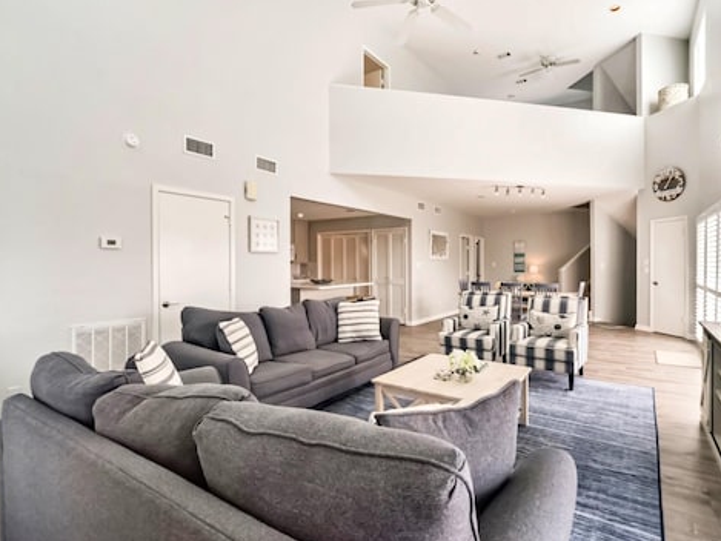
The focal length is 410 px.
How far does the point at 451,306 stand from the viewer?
981 cm

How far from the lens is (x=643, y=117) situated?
21.3 feet

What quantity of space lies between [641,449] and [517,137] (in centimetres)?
492

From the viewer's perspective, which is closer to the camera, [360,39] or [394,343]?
[394,343]

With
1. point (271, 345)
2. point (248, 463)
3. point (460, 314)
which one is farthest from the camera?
point (460, 314)

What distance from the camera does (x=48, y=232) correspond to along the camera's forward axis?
3.38 metres

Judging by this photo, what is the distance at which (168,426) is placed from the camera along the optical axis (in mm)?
1184

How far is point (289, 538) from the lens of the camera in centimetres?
79

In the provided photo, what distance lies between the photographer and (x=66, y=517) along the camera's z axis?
1.32 metres

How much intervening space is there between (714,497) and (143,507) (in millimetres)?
2767

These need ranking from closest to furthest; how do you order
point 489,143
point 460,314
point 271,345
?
point 271,345, point 460,314, point 489,143

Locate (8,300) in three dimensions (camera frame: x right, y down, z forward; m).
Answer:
(-2.49, 0.20, 3.25)

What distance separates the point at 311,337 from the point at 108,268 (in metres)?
1.81

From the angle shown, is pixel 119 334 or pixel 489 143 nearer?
pixel 119 334

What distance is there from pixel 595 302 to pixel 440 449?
8314 millimetres

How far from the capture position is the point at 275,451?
888mm

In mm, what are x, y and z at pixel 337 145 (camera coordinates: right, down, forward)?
(-301, -1841, 5918)

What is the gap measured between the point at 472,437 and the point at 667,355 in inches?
217

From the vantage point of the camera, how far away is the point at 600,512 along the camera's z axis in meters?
2.06

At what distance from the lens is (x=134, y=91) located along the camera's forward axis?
12.4ft

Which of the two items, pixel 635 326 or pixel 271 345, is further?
pixel 635 326

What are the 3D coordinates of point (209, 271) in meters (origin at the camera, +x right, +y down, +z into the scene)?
(-1.57, -0.01, 4.55)

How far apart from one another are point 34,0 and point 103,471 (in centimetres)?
370
